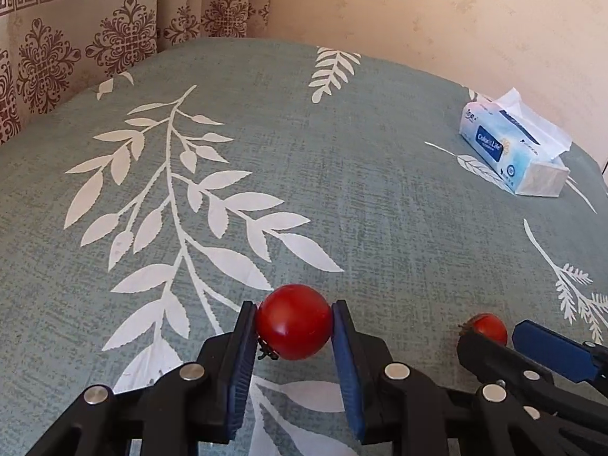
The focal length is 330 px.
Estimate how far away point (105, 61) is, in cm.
38.4
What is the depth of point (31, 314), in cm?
12.7
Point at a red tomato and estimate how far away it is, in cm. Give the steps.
Pixel: (292, 318)
Edges: (267, 296), (322, 345)
Span in the image = √((322 − 267)² + (345 − 296)²) = 74 px
Actual span ≈ 2.6 cm
Distance = focal length × actual span ÷ span in the image = 330 × 2.6 ÷ 74 = 11.6 cm
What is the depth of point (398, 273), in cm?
19.0
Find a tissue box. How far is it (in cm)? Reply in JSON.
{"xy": [506, 145], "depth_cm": 27.4}
